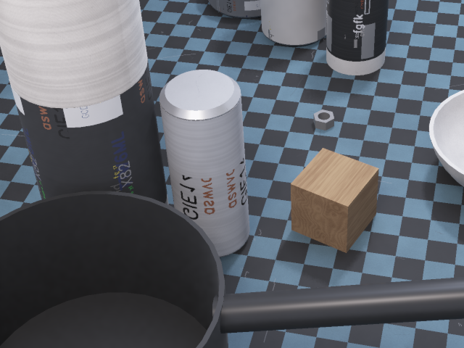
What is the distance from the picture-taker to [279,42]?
0.852 m

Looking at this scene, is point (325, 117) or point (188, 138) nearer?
point (188, 138)

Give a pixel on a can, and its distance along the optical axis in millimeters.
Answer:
(207, 154), 587 millimeters

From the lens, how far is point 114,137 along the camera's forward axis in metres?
0.566

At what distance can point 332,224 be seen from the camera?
2.108ft

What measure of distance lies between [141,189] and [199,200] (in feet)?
0.130

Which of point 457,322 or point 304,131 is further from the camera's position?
point 304,131

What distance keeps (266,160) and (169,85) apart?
166 millimetres

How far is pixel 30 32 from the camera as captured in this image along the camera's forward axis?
1.675 ft

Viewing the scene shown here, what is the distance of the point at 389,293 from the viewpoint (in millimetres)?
477

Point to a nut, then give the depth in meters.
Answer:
[323, 119], 0.756 meters

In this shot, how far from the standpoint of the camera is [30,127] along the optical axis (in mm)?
568

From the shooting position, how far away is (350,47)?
0.797m

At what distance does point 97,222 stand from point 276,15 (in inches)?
12.96

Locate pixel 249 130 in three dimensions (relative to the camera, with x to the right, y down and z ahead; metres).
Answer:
(0.014, -0.037, 0.765)

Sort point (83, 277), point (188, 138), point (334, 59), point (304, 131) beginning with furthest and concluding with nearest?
point (334, 59)
point (304, 131)
point (83, 277)
point (188, 138)

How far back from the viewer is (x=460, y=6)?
89.1 centimetres

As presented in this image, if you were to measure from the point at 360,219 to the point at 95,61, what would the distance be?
0.772 feet

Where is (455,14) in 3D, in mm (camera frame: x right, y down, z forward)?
(218, -156, 882)
